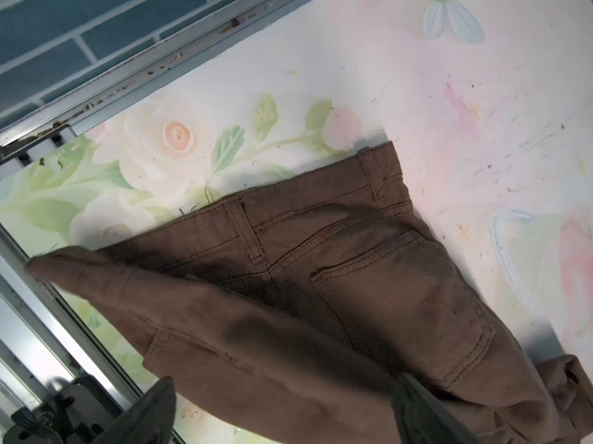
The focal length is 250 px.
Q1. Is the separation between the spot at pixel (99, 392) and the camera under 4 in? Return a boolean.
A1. False

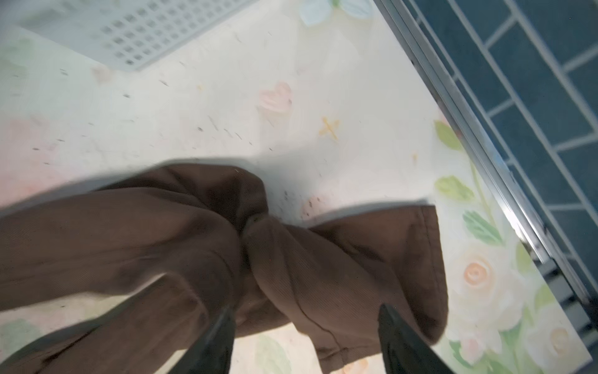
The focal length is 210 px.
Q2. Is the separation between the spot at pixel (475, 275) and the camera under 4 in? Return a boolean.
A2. False

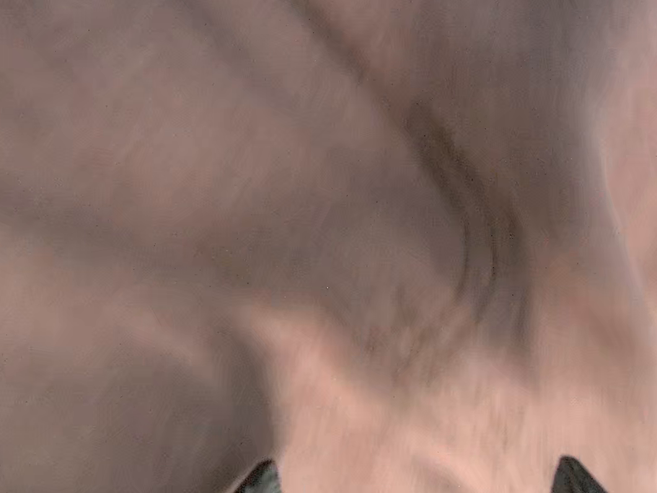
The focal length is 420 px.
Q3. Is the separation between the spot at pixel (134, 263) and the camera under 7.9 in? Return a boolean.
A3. True

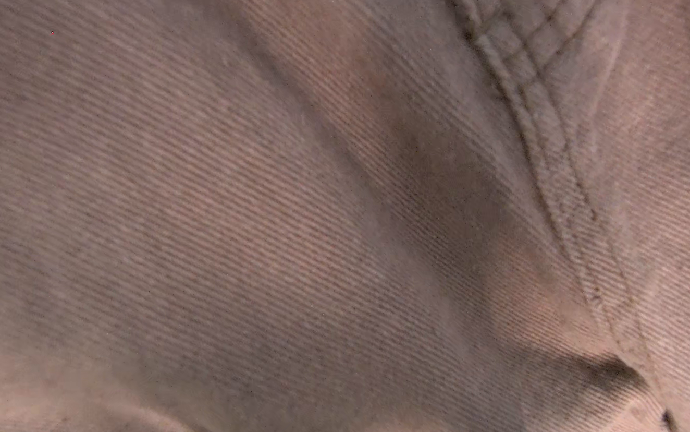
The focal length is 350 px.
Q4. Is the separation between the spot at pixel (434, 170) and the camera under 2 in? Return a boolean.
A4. False

